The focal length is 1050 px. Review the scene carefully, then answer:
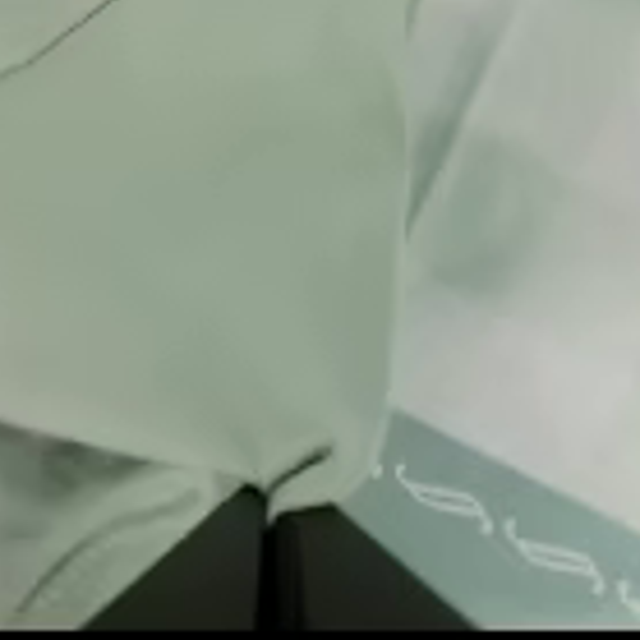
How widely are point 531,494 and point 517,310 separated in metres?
0.057

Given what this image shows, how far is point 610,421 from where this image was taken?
29.7 centimetres

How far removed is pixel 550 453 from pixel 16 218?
0.535 feet

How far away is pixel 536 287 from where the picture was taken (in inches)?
11.40

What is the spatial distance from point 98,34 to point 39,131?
0.030 metres

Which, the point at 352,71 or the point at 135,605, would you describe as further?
the point at 352,71

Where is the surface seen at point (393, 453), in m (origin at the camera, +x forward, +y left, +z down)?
(0.317, -0.022, 0.040)

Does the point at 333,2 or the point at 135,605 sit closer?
the point at 135,605

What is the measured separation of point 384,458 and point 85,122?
13.1cm

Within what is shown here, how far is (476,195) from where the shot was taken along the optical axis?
28.5 centimetres

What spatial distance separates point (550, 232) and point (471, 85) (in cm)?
4.4

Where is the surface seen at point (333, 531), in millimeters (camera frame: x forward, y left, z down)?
(166, -2, 33)

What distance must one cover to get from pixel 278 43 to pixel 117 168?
0.053 meters

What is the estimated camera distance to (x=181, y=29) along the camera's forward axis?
0.274 m

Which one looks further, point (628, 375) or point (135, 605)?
point (628, 375)

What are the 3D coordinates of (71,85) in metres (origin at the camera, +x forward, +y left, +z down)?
(0.278, 0.066, -0.063)

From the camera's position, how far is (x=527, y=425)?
0.997 ft

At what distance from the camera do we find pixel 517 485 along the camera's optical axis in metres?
0.311

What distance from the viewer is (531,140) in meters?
0.277

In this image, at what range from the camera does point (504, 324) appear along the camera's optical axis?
11.63 inches

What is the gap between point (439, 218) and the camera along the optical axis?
0.290 meters
